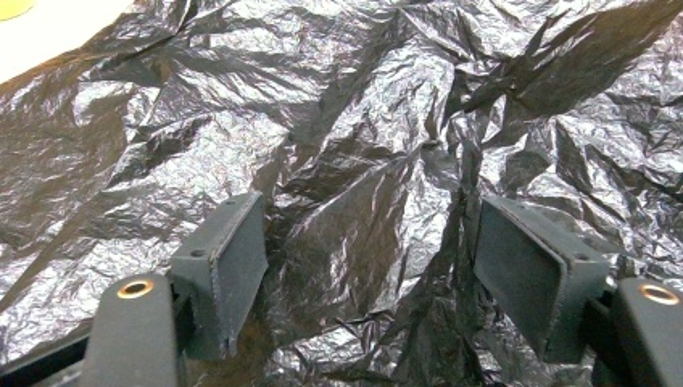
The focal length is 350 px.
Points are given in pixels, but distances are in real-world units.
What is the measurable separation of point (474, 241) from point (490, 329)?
24mm

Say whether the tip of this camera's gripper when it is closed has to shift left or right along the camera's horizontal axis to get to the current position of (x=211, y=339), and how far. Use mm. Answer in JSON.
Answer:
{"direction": "left", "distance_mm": 34}

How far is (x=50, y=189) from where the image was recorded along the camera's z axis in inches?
4.49

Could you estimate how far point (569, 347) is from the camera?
2.39 inches

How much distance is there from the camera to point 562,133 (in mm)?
108

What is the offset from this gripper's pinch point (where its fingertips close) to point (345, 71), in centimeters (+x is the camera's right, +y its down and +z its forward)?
(-0.7, -5.2, 2.0)

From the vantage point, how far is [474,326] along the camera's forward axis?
9.4 centimetres

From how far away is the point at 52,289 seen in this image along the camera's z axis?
0.320 ft

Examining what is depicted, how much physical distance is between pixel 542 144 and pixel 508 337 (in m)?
0.06

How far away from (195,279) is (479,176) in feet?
0.26

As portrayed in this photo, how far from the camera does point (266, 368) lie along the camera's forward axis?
87mm

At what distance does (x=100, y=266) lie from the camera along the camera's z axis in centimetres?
10.2

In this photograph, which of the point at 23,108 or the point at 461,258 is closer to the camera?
the point at 461,258

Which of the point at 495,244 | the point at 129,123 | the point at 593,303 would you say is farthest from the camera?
the point at 129,123

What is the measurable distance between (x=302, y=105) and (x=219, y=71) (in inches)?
1.53

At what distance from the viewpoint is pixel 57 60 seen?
5.70 inches

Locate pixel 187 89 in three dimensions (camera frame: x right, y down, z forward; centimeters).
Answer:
(-5.9, -4.0, 13.5)

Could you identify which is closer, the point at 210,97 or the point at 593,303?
the point at 593,303

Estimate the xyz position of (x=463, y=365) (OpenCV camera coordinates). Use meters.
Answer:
(0.033, 0.046, 0.094)

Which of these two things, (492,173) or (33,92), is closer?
(492,173)

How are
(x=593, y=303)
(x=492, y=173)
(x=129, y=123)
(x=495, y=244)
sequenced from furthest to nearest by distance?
(x=129, y=123)
(x=492, y=173)
(x=495, y=244)
(x=593, y=303)

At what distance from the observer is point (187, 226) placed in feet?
0.35

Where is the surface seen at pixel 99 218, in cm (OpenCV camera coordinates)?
(-7.6, 0.8, 11.0)

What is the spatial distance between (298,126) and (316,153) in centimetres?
1.6

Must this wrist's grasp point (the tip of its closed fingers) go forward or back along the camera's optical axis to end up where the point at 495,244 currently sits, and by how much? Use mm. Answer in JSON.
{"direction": "back", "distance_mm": 35}

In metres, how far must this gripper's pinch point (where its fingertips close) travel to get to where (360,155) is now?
0.02

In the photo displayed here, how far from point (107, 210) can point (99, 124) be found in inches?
1.48
